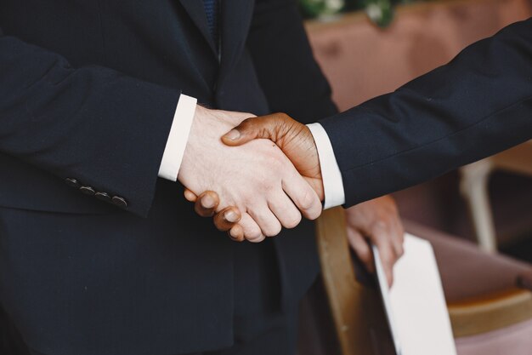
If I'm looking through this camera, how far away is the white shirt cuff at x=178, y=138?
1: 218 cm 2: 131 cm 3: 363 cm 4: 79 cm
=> 4
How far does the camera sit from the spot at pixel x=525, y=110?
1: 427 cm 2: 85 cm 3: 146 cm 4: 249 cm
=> 2
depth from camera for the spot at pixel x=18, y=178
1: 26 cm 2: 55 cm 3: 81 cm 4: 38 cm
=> 3
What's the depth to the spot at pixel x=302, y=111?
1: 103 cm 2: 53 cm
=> 1
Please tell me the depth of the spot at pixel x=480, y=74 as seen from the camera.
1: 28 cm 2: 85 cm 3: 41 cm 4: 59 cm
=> 2
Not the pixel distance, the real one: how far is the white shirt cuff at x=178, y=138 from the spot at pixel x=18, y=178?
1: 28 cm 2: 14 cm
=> 2
